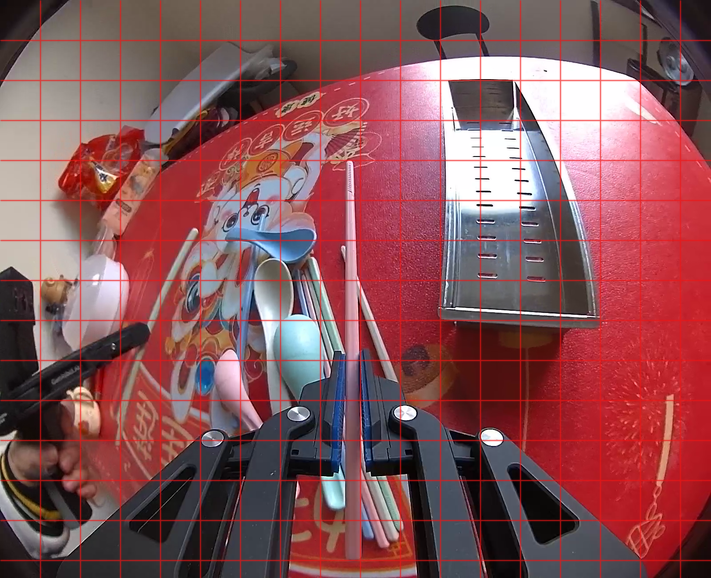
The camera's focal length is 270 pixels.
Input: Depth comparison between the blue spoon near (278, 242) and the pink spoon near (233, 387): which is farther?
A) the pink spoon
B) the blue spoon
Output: B) the blue spoon
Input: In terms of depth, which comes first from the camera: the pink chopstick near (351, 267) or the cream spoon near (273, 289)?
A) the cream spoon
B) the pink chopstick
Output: B) the pink chopstick
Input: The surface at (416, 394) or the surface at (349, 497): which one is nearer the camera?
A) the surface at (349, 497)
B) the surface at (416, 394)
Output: A) the surface at (349, 497)
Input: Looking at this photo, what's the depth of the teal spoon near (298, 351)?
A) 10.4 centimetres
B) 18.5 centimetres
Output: B) 18.5 centimetres
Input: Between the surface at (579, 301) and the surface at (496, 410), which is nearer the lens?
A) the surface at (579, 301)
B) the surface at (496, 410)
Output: A) the surface at (579, 301)
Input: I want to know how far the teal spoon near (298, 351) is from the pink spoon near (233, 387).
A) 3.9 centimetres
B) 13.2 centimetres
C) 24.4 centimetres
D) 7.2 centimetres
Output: D) 7.2 centimetres
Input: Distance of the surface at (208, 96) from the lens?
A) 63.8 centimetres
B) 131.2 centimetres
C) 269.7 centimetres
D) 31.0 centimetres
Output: A) 63.8 centimetres
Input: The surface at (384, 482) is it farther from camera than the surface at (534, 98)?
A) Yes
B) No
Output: B) No
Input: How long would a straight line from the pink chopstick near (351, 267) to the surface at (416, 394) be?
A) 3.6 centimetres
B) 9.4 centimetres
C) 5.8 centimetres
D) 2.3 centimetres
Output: B) 9.4 centimetres
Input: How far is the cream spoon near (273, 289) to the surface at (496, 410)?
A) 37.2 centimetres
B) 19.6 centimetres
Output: B) 19.6 centimetres
